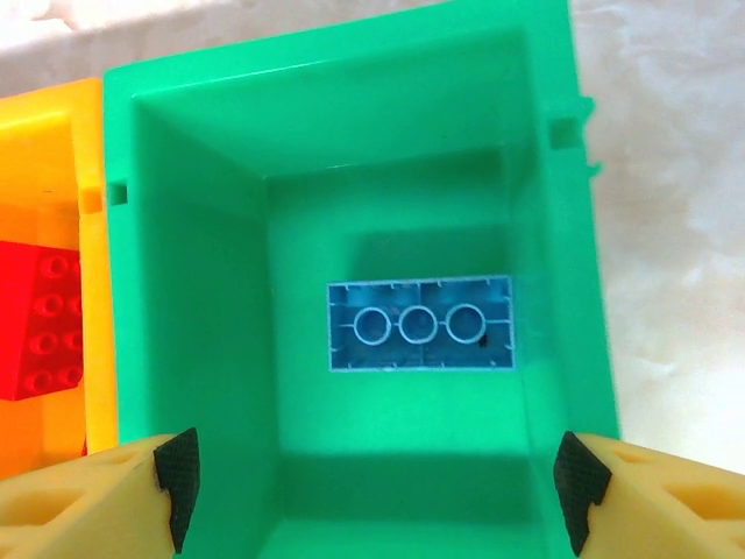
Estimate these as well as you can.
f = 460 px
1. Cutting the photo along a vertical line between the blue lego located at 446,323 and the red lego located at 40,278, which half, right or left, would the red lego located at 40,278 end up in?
Left
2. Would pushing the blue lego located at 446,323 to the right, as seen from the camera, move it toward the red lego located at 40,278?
No
